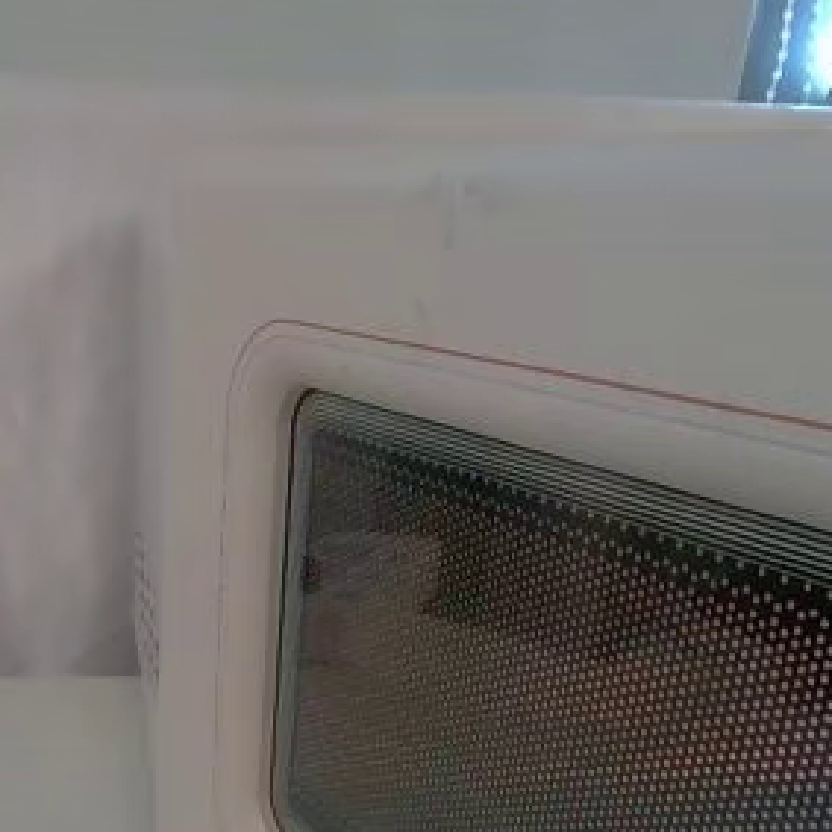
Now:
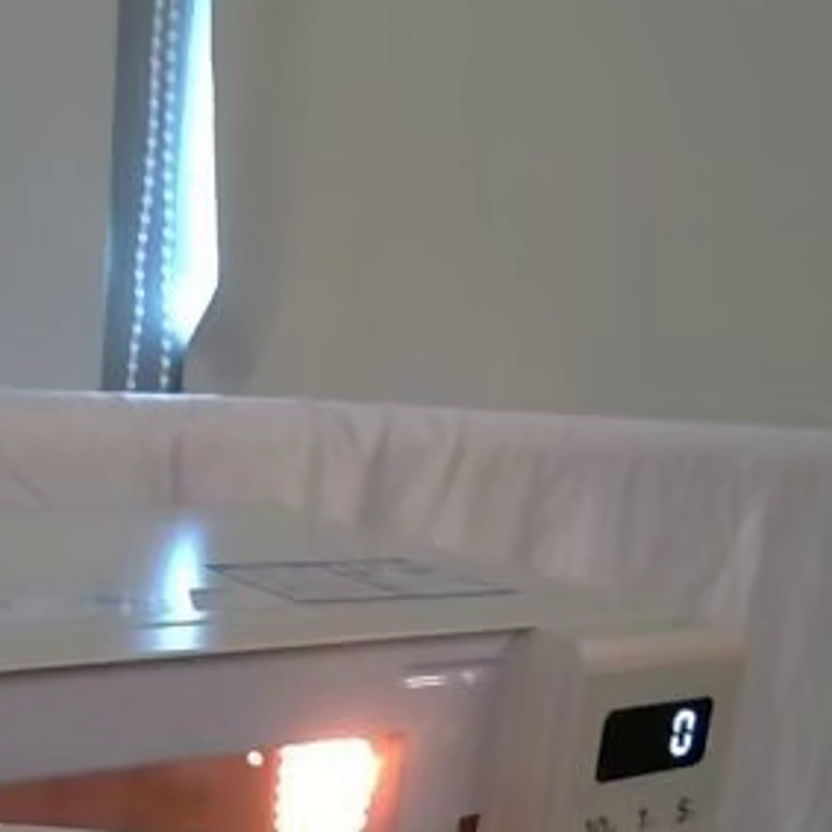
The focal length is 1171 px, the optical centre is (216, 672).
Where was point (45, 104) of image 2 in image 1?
out of view
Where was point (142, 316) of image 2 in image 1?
[784, 60]
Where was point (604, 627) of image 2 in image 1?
out of view
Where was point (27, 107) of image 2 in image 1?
out of view
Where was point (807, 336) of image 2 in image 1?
out of view
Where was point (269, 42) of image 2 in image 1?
out of view
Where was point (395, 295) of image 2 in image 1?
out of view
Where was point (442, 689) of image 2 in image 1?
out of view
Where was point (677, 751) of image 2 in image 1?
out of view
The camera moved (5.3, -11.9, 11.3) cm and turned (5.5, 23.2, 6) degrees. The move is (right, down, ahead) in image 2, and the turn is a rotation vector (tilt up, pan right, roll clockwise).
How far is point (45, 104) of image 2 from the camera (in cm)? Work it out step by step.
Same point in image 1: out of view, so can't triangulate
Depth by eye ≈ 77.7 cm
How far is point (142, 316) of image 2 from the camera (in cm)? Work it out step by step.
Same point in image 1: (784, 60)
Lens distortion: too large to triangulate
Depth by eye ≈ 84.9 cm
